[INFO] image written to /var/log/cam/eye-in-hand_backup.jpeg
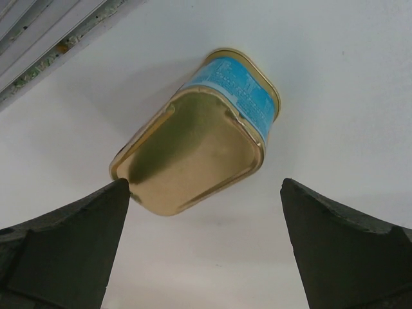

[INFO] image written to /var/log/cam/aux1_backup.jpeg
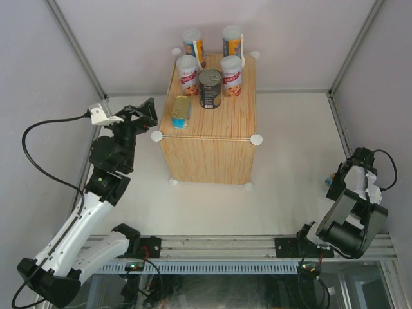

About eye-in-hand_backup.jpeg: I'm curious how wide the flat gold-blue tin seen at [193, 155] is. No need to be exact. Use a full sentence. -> The real-world width of the flat gold-blue tin seen at [193, 155] is close to 2 inches.
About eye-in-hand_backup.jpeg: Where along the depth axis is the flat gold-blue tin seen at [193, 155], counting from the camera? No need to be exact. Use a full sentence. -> Relative to the camera, the flat gold-blue tin seen at [193, 155] sits at a depth of 5 inches.
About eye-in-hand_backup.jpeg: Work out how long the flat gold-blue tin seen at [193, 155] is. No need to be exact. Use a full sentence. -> The span of the flat gold-blue tin seen at [193, 155] along its longest direction is 4 inches.
